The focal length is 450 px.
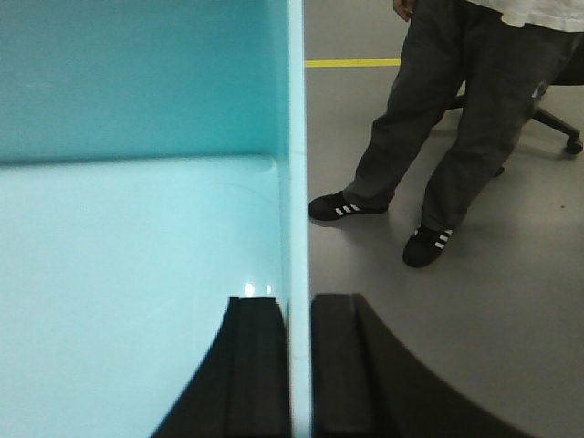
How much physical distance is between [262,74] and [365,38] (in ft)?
7.47

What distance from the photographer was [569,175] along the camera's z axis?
1.68 metres

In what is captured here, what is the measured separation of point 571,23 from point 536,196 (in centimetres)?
91.3

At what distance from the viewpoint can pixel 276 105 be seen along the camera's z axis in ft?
0.88

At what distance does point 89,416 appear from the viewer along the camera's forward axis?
231 mm

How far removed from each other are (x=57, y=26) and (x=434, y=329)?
1.29 meters

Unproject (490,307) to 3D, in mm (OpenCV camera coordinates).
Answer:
(590, 310, 1351)

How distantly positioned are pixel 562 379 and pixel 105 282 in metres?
1.34

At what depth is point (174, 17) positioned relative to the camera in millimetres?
230

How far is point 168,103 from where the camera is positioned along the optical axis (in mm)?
268

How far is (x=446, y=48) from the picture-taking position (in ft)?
3.49

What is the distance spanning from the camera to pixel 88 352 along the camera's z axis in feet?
0.80

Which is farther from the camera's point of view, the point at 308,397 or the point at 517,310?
the point at 517,310

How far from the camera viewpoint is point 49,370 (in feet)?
0.79

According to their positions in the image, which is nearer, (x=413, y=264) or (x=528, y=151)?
(x=413, y=264)

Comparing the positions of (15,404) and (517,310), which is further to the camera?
(517,310)

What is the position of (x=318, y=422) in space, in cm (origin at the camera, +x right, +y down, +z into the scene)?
(0.5, 3.7, 7.7)

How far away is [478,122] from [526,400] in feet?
2.40

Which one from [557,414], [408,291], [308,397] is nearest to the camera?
[308,397]

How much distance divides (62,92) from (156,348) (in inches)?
6.02

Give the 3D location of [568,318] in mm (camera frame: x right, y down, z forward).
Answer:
(805, 335, 1321)

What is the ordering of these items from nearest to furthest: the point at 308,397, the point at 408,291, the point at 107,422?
the point at 308,397 < the point at 107,422 < the point at 408,291

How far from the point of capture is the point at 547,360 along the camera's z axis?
124.5 centimetres
